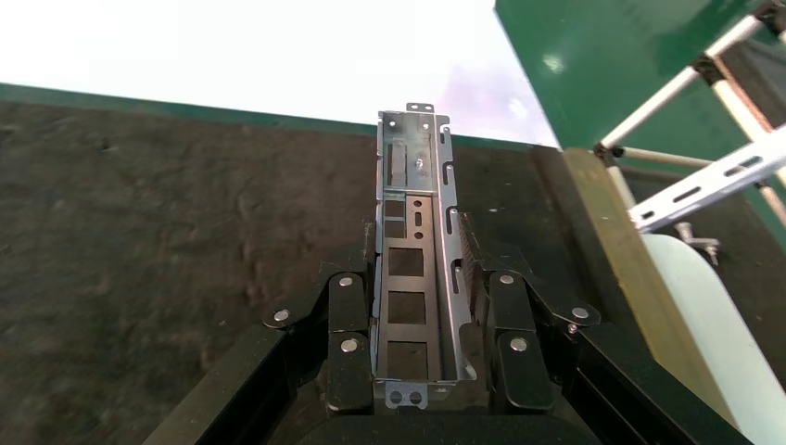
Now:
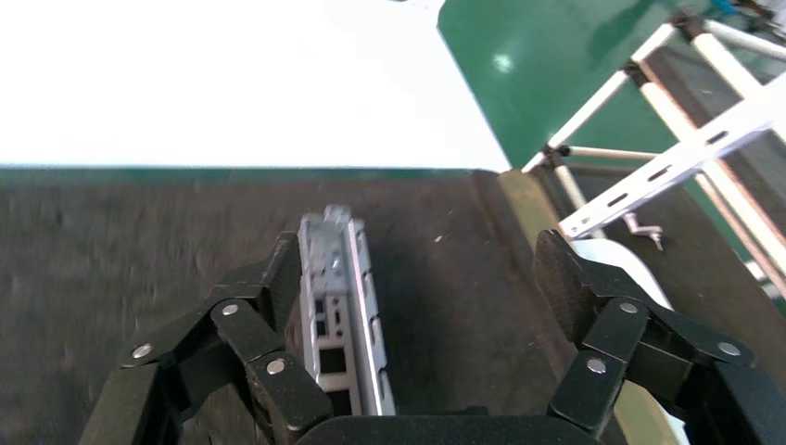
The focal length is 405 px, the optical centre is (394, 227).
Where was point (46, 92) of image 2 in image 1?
[105, 33]
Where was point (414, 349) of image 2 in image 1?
hidden
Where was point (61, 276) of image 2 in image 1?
[103, 201]
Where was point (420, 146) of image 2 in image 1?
[472, 123]
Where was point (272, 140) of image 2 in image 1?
[321, 102]
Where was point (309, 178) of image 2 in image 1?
[360, 134]
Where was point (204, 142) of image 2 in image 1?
[253, 97]
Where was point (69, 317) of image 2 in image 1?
[108, 243]
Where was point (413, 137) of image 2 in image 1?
[466, 114]
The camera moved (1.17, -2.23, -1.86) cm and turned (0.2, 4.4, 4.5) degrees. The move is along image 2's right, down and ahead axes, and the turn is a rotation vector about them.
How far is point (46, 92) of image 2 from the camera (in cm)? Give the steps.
In image 1: (105, 33)
Lens distortion: small
Without the rotation = (105, 33) rotated by (-0.2, -4.4, -4.5) degrees = (40, 49)
Disparity in y = 49 - 92 = -43 px
Pixels from centre = 49 - 227 = -178 px
Depth = (focal length * move down - pixels from centre * move ahead) / disparity = (405 * (-2.23) - (-178) * (-1.86)) / (-43) = (-903.15 - 331.08) / (-43) = -1234.23 / (-43) = 28.7 cm
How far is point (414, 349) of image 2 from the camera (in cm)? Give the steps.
In image 1: hidden, so can't triangulate
Depth ≈ 23.1 cm
